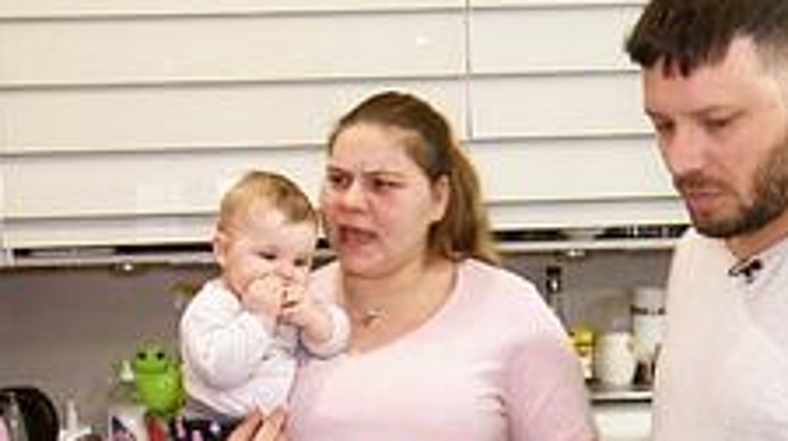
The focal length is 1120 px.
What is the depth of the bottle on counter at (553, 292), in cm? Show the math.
Edges: (556, 263), (557, 320)
True size ≈ 14.2 cm
Size in pixels = √((557 − 556)² + (320 − 263)²) = 57 px
Depth = focal length × true size ÷ size in pixels = 1120 × 14.2 ÷ 57 = 279.0 cm
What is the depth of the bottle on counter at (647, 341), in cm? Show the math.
Edges: (648, 286), (646, 385)
True size ≈ 24.0 cm
Size in pixels = √((648 − 646)² + (385 − 286)²) = 99 px
Depth = focal length × true size ÷ size in pixels = 1120 × 24.0 ÷ 99 = 271.5 cm
